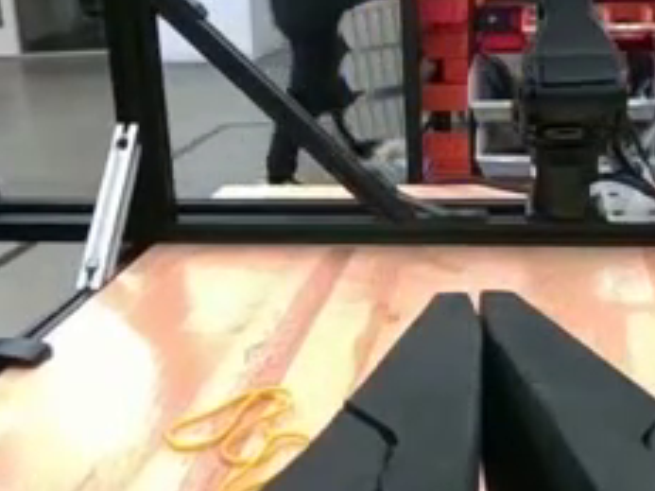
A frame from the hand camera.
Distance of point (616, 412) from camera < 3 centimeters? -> no
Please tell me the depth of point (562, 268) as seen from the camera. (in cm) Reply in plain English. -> Point (562, 268) has a depth from the camera of 70.1 centimeters.
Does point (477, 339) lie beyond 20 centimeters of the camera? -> no
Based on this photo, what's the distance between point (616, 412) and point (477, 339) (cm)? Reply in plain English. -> The real-world distance between point (616, 412) and point (477, 339) is approximately 1.9 centimeters.
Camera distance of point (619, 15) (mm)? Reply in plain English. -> The distance between the lens and point (619, 15) is 2187 millimeters.
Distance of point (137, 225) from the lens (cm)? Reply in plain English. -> Point (137, 225) is at a depth of 80.8 centimeters.
